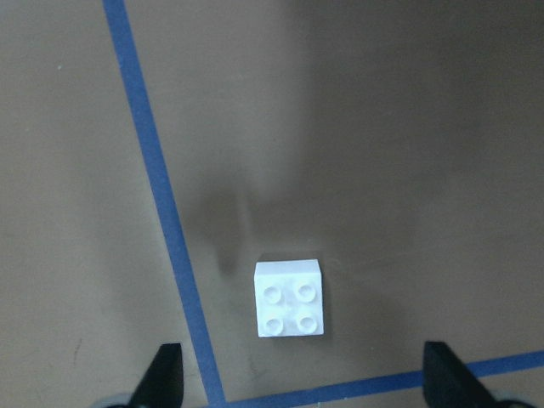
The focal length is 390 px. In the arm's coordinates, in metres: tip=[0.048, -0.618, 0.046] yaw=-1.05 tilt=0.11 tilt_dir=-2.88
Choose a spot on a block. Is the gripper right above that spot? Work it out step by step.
Block: at (289, 297)
Where the gripper would land: (302, 313)
Offset right in the picture ~ -0.006 m
Offset up in the picture ~ 0.007 m
Picture right, in the arm's axes = (cos(yaw), sin(yaw)) = (cos(-1.05), sin(-1.05)) = (0.498, -0.867)
Picture up, in the arm's axes = (-sin(yaw), cos(yaw)) = (0.867, 0.498)
Move = offset right * picture right + offset up * picture up = -0.006 * (0.498, -0.867) + 0.007 * (0.867, 0.498) = (0.003, 0.009) m
Target = tip + move = (0.048, -0.618) + (0.003, 0.009) = (0.051, -0.609) m
Length of the move = sqrt(0.003**2 + 0.009**2) = 0.009 m
Lined up (within 0.02 m)? 0.009 < 0.02, so yes
